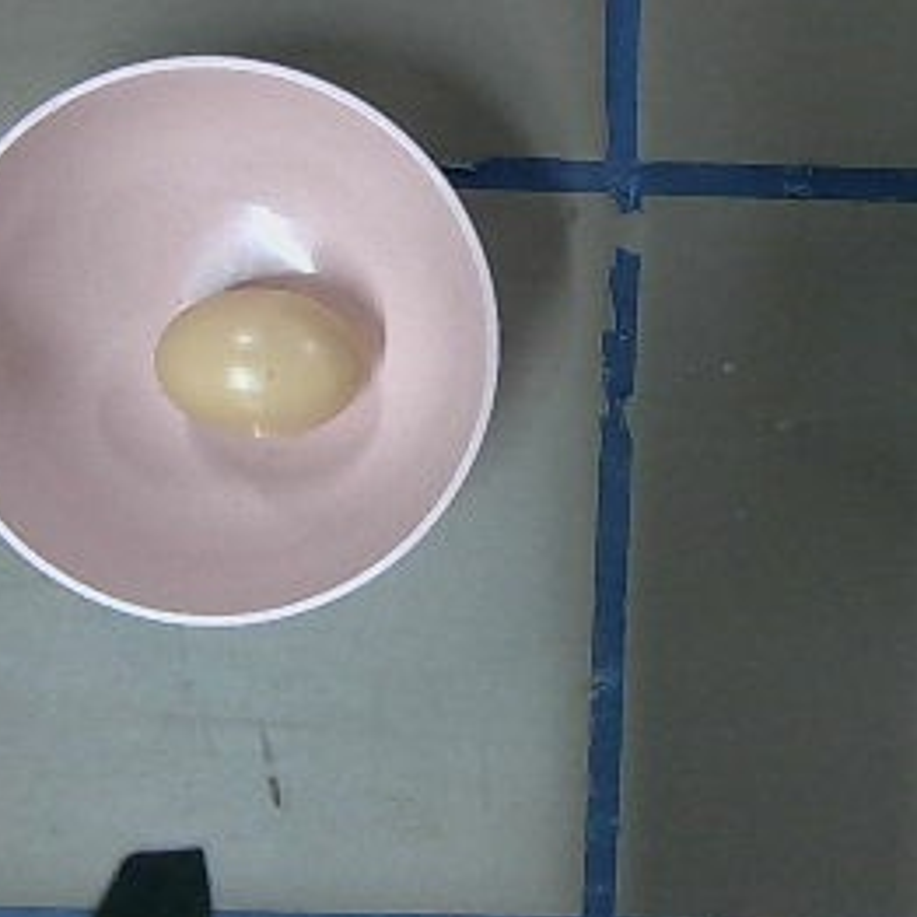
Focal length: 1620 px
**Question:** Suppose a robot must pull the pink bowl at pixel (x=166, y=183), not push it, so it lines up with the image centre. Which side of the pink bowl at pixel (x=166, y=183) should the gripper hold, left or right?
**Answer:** right

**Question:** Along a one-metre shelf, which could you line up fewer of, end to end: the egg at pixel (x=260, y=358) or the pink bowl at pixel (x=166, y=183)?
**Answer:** the pink bowl

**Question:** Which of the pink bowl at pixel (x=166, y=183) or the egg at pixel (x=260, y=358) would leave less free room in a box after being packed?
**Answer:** the pink bowl

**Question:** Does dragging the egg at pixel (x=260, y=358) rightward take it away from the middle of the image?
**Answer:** no

